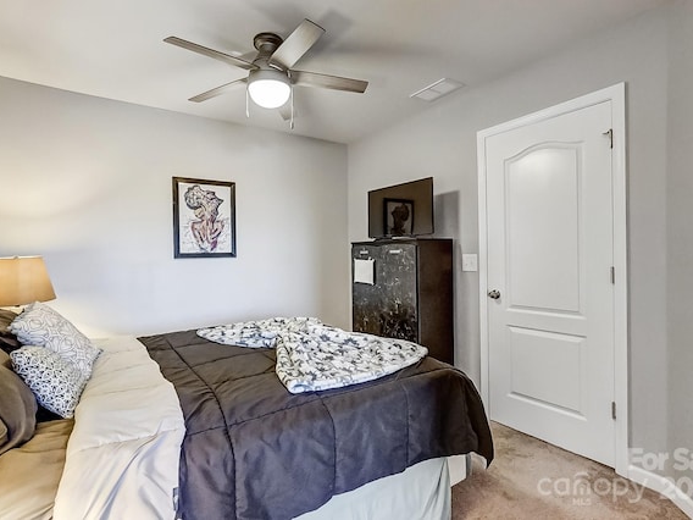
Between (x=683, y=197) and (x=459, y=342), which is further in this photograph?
(x=459, y=342)

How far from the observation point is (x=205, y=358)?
1972 mm

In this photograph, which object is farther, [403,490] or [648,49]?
[648,49]

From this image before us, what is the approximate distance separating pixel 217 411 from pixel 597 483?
1961mm

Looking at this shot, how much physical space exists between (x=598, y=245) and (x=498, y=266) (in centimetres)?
67

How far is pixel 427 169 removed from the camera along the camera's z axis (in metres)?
3.31

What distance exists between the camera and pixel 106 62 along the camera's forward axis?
8.26 ft

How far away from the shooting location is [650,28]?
6.33ft

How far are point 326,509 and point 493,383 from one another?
5.72 ft

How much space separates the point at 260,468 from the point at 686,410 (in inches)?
75.4

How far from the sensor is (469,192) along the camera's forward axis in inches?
116

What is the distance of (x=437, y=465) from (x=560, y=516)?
0.63 m

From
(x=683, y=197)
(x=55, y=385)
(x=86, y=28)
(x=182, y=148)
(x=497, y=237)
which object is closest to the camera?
(x=55, y=385)

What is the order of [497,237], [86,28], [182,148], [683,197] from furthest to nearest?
1. [182,148]
2. [497,237]
3. [86,28]
4. [683,197]

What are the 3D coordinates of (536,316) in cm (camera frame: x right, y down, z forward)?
(123, 37, 249)

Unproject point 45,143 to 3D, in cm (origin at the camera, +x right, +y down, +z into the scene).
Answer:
(-216, -84, 290)

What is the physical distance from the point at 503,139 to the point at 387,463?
7.22 ft

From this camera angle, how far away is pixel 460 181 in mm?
3004

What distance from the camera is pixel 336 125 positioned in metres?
3.67

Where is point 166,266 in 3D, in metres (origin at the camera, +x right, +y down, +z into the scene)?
(-1.51, 0.06, 3.35)

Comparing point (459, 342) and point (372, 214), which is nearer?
point (459, 342)

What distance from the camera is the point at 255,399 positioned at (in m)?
1.40

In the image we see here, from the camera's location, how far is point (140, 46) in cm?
232
